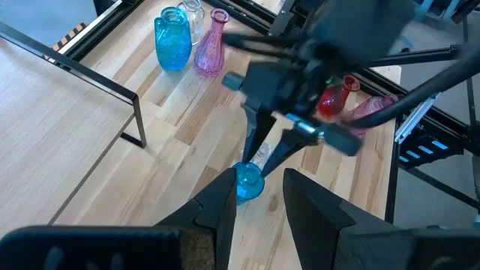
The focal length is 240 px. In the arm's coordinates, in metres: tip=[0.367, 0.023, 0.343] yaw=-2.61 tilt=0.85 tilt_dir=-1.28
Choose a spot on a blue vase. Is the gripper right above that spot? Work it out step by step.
Blue vase: at (172, 27)
Where the gripper would land: (193, 237)
Error right in the picture ≈ -0.080 m
Error up in the picture ≈ 0.346 m
Picture right, in the arm's axes = (cos(yaw), sin(yaw)) = (cos(-2.61), sin(-2.61)) = (-0.862, -0.507)
Picture up, in the arm's axes = (-sin(yaw), cos(yaw)) = (0.507, -0.862)
Move = error right · picture right + error up · picture up = -0.080 · (-0.862, -0.507) + 0.346 · (0.507, -0.862) = (0.244, -0.258) m
Goal = tip + move = (0.367, 0.023) + (0.244, -0.258) = (0.611, -0.235) m
Length of the move = √(0.244² + (-0.258)²) = 0.355 m
Lined up (within 0.02 m)? 0.355 ≥ 0.02, so no
